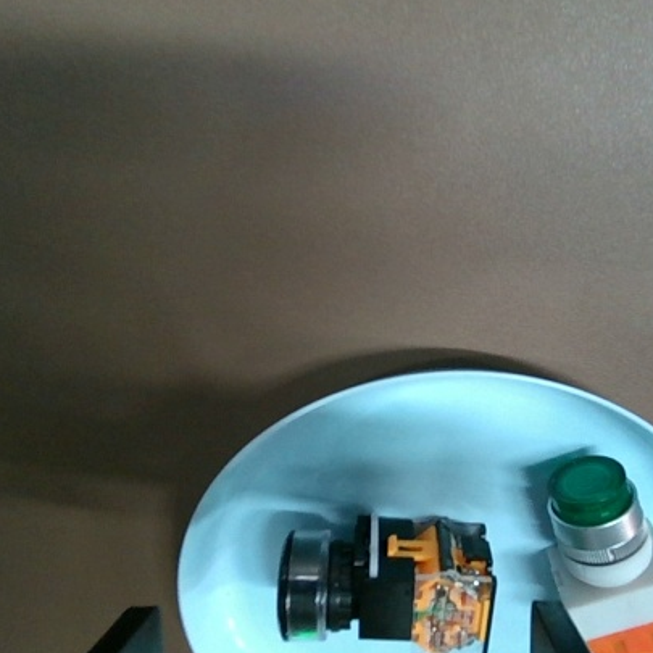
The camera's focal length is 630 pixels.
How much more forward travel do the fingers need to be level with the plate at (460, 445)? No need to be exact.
0.04 metres
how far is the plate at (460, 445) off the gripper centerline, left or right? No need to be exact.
Right 0.03 metres
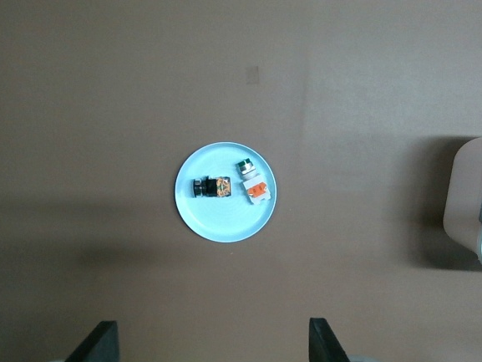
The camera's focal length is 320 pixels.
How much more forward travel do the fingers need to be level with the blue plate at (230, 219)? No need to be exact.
0.45 metres
